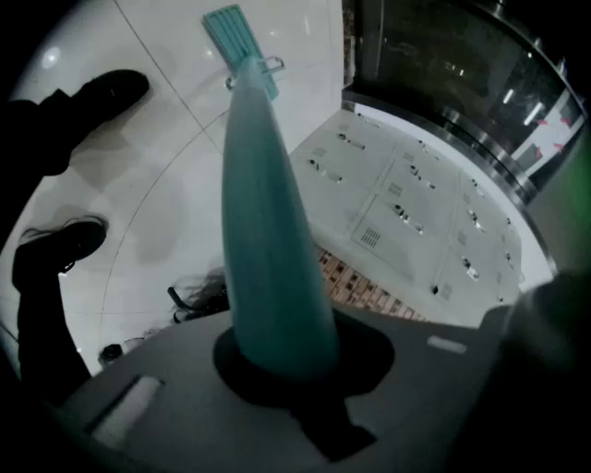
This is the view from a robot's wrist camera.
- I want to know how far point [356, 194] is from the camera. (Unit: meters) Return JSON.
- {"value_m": 0.589}
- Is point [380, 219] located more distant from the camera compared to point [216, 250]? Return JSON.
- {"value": false}
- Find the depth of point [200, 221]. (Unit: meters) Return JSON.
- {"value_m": 0.501}
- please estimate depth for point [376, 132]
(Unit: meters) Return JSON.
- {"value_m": 0.688}
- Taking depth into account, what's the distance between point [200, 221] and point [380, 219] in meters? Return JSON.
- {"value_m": 0.750}
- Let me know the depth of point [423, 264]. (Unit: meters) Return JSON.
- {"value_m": 0.457}
